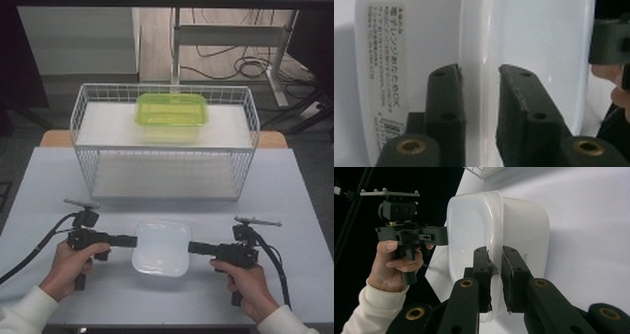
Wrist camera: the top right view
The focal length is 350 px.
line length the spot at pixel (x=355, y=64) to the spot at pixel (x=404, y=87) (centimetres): 4.1
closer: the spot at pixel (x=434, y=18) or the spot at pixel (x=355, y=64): spot at pixel (x=434, y=18)
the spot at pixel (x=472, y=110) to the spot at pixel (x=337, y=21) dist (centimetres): 9.2
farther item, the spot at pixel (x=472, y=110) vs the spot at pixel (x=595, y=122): spot at pixel (x=595, y=122)
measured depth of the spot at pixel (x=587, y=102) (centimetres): 42.5
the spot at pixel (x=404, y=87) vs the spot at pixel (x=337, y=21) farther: spot at pixel (x=337, y=21)
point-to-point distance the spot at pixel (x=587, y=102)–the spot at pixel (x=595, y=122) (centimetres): 2.8
